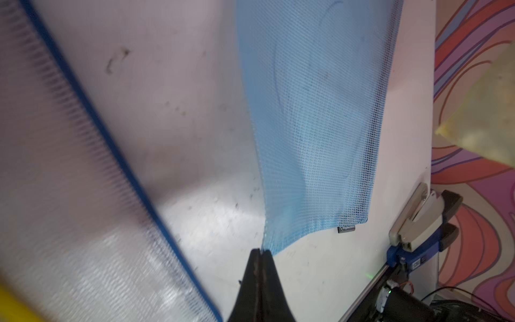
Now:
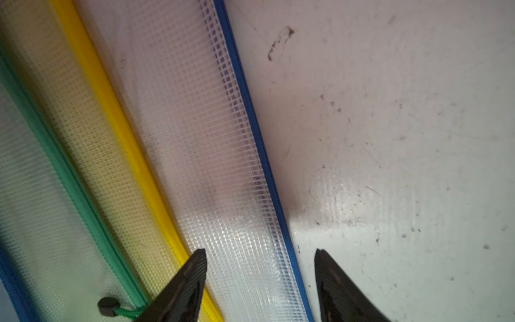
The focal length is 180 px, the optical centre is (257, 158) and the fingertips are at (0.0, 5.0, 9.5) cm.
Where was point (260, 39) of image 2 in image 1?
[94, 54]
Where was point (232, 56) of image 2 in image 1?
[63, 68]
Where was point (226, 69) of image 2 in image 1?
[59, 84]
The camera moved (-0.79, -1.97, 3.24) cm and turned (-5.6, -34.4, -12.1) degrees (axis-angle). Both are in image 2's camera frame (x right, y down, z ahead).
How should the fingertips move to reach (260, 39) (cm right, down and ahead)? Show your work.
Match in image 1: (94, 54)
Lens distortion: small, but non-square pixels can throw off triangulation
Depth by eye ~ 8.7 cm
Right of the camera ~ 0.1 cm
Down from the camera ~ -5.4 cm
Offset = (right, down, depth) - fingertips = (0.1, -5.4, 8.7) - (0.0, 5.0, 9.5) = (0.1, -10.4, -0.8) cm
Between the fingers? no
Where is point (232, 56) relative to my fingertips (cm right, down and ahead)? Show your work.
Match in image 1: (63, 68)
Lens distortion: small
Corrected for the turn = (63, 68) rotated by (5.6, 34.4, 12.1) degrees = (228, 56)
Parallax in x = 228 - 232 = -4 px, too small to triangulate
Depth by eye ~ 8.9 cm
Right of the camera ~ -1.3 cm
Down from the camera ~ -4.8 cm
Offset = (right, down, depth) - fingertips = (-1.3, -4.8, 8.9) - (0.0, 5.0, 9.5) = (-1.3, -9.8, -0.6) cm
Between the fingers? no
